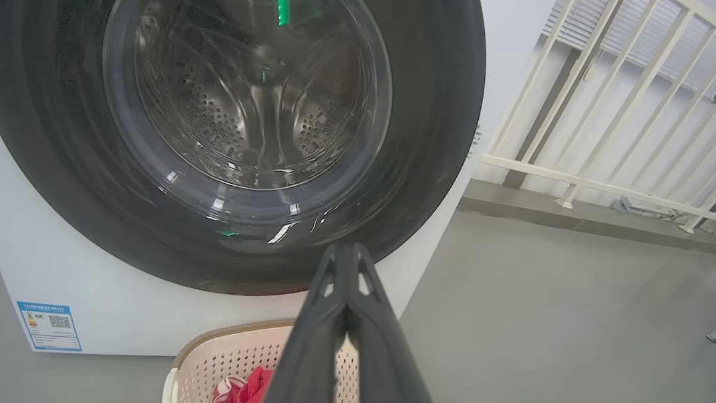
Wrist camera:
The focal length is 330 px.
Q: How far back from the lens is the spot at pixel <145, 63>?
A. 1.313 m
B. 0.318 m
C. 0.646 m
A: B. 0.318 m
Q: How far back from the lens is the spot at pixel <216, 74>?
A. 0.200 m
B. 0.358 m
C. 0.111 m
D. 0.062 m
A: B. 0.358 m
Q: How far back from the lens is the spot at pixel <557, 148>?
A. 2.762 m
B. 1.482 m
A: B. 1.482 m
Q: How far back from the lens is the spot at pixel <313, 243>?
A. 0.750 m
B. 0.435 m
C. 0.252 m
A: B. 0.435 m
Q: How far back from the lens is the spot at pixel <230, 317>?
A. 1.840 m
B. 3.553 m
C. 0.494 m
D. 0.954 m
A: C. 0.494 m
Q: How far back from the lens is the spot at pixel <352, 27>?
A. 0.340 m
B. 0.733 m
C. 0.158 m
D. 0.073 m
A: A. 0.340 m
